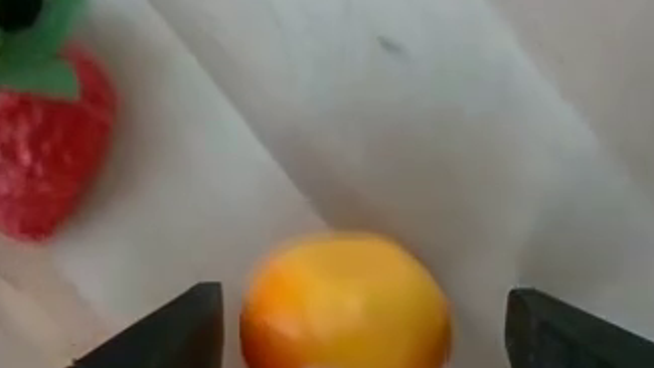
### Can you measure point (43, 236) to the small orange fruit at (345, 326)? (in cm) Format: JSON
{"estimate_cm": 5.6}

### At what distance from the camera does point (624, 9) appear? (in cm) Format: JSON
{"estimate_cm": 11.4}

### Checking: how far is point (522, 71) from my camera right now? (in cm) Format: JSON
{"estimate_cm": 11.4}

### distance from camera to the small orange fruit at (345, 326)? (in cm) Format: JSON
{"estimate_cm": 9.0}

### What's the 3D distance point (624, 9) to point (522, 71)? (in cm) Format: JSON
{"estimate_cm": 2.0}

### Compute the depth of point (626, 242) in camera coordinates. (in cm) Format: JSON
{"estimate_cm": 11.3}

